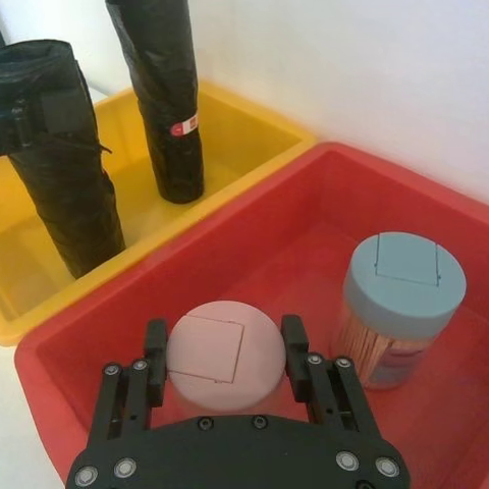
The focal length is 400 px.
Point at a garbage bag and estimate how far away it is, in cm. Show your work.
Pixel: (64, 177)
Opposite edges: (16, 172), (96, 123)
Apparent size = sqrt((96 - 16)^2 + (172 - 123)^2) = 94 px
Real size ≈ 5.3 cm
Depth = focal length * real size / apparent size = 400 * 5.3 / 94 = 22.6 cm
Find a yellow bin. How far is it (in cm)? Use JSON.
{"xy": [3, 265], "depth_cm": 31.2}
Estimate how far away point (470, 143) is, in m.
0.232
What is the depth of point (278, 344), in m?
0.162
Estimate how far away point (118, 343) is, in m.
0.223
